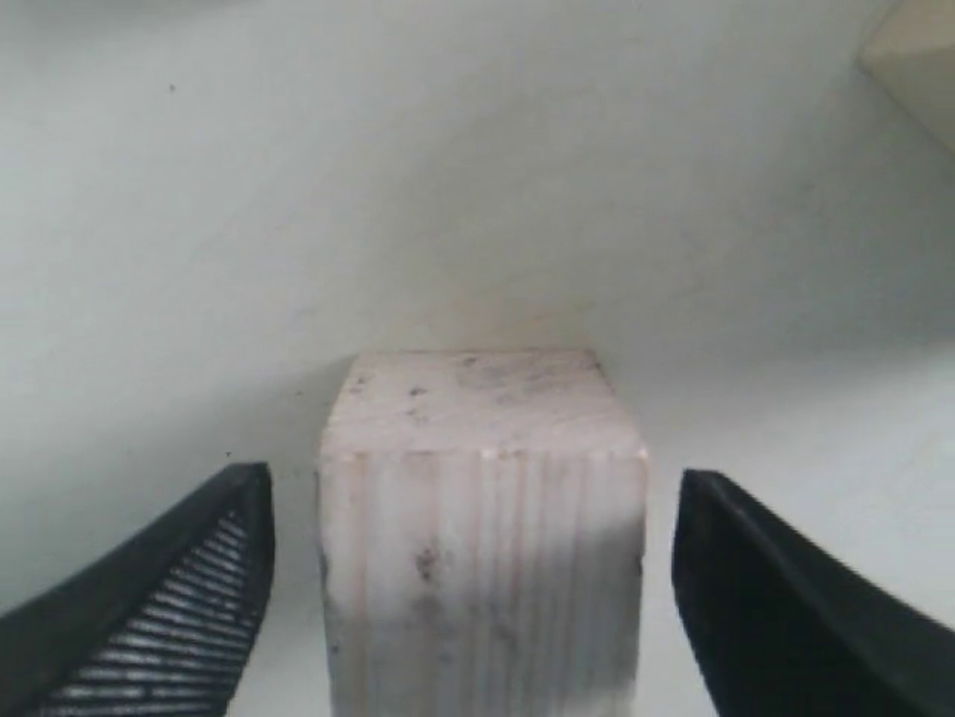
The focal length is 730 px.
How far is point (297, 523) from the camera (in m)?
0.16
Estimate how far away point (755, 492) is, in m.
0.16
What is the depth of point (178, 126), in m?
0.14
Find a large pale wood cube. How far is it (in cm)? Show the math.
Position in the image: (482, 477)
Endpoints: (321, 534), (643, 534)
Span in pixels = 643 - 321 = 322 px
Real span: about 4.7 cm
Distance = focal length * real span / span in pixels = 730 * 4.7 / 322 = 10.7 cm
